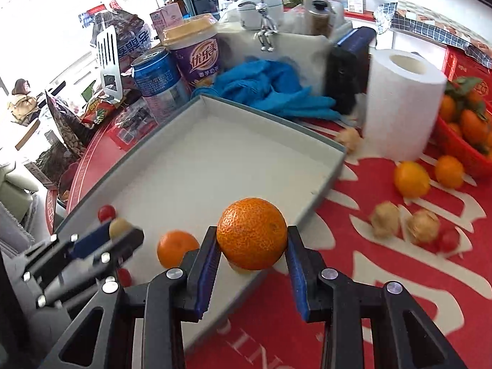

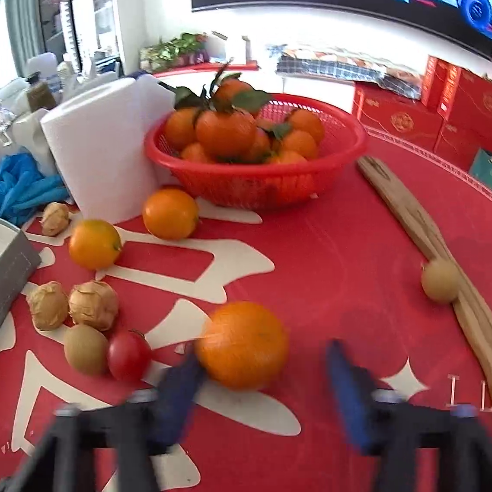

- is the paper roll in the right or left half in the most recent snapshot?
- Left.
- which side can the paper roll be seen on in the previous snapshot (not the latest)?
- Right.
